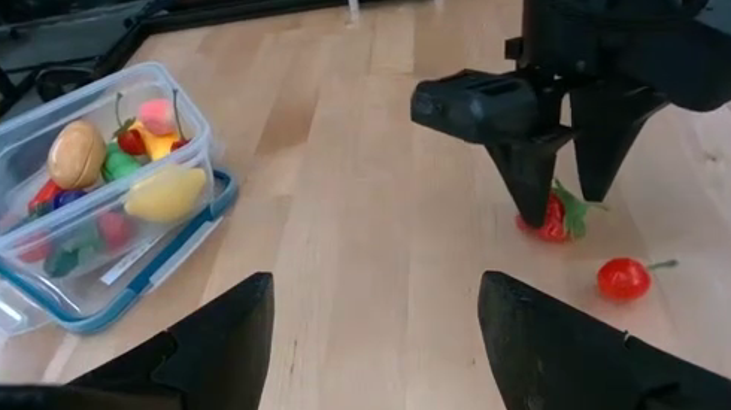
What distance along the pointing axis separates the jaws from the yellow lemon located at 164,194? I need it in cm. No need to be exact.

Looks like 23 centimetres.

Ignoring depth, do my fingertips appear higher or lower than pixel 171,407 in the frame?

The fingertips are higher in the frame.

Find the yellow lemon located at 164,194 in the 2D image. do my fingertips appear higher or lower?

In the 2D image, the fingertips appear lower than the yellow lemon located at 164,194.

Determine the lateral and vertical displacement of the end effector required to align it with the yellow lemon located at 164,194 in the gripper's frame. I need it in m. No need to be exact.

Go 0.12 metres left and 0.05 metres down.

